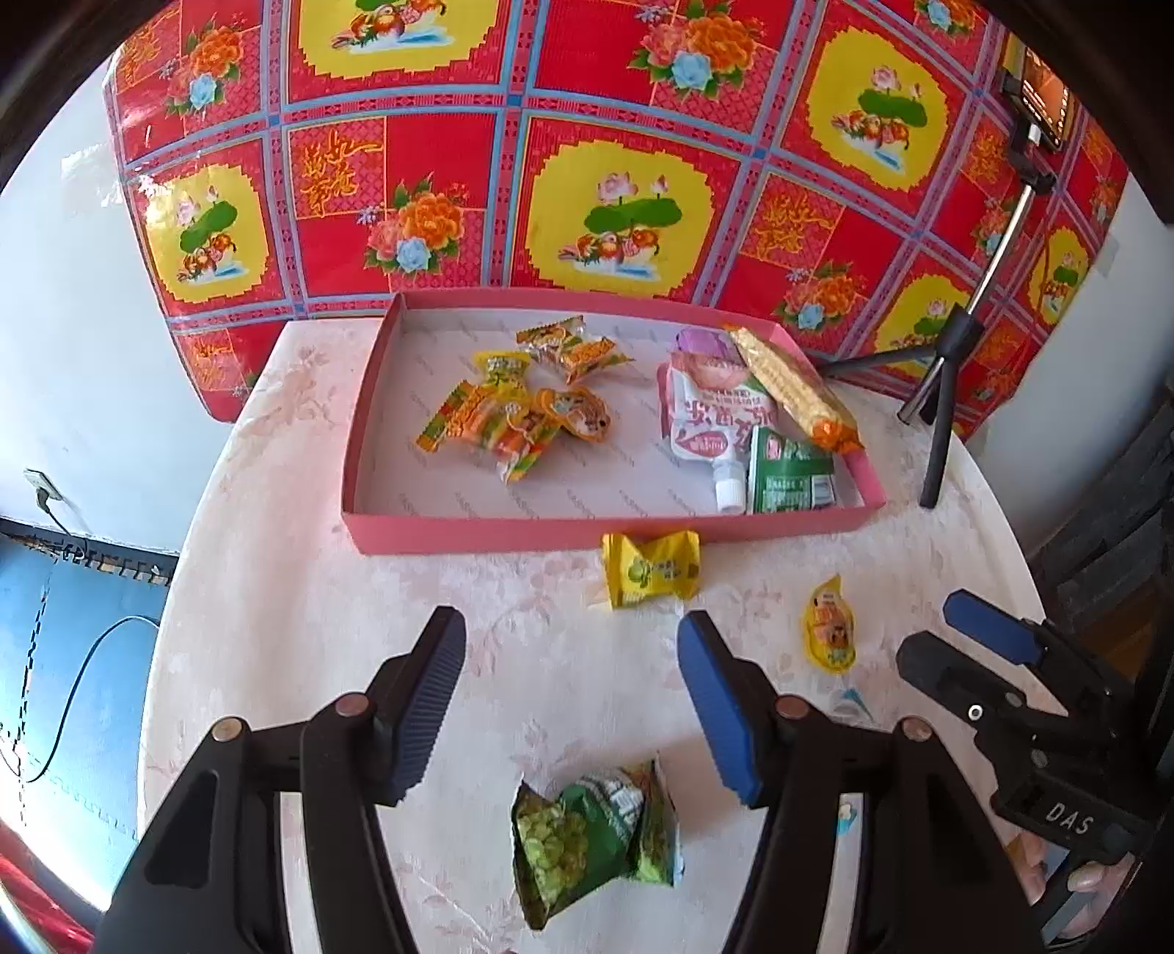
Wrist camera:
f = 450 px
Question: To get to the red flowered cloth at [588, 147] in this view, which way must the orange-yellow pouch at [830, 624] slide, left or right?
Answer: Left

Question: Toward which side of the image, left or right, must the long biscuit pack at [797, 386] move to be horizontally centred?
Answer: Left

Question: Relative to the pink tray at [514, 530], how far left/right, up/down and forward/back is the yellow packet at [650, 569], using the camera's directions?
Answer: 2.1 in right, 0.6 in down, 0.1 in forward

